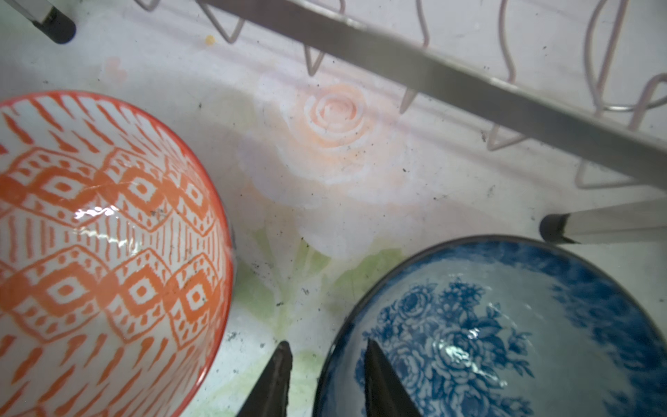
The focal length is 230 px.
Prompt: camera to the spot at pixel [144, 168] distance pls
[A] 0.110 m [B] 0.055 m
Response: A

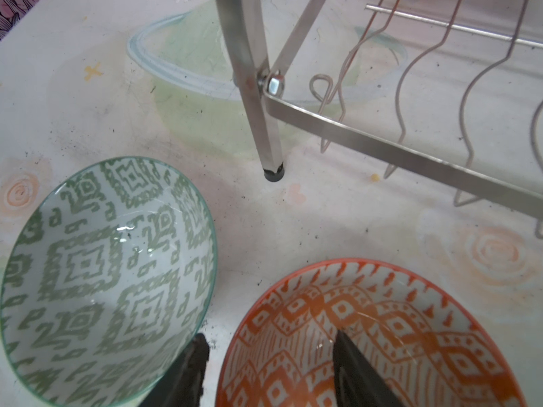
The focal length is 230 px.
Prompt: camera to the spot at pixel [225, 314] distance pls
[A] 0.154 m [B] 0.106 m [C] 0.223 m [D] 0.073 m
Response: A

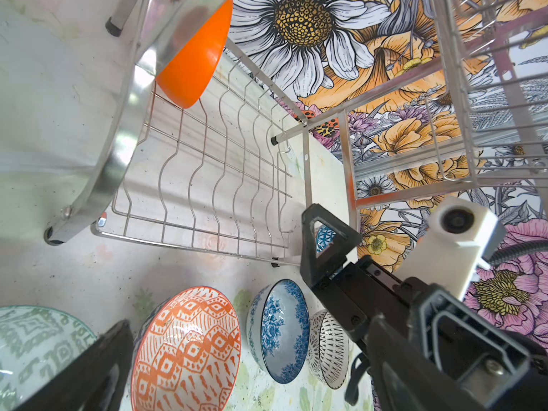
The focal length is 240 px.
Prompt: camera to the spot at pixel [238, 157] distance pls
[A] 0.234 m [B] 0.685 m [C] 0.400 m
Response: C

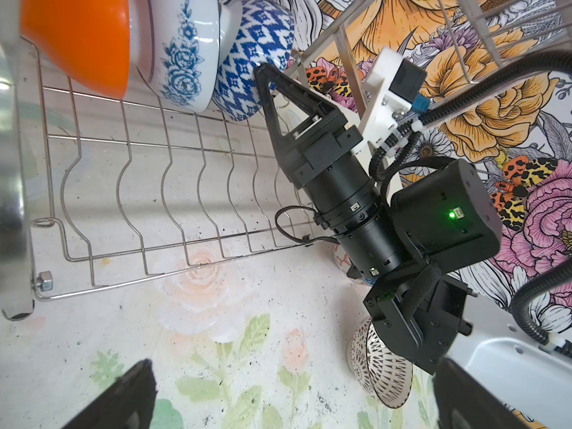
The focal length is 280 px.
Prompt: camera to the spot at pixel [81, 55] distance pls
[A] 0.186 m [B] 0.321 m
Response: A

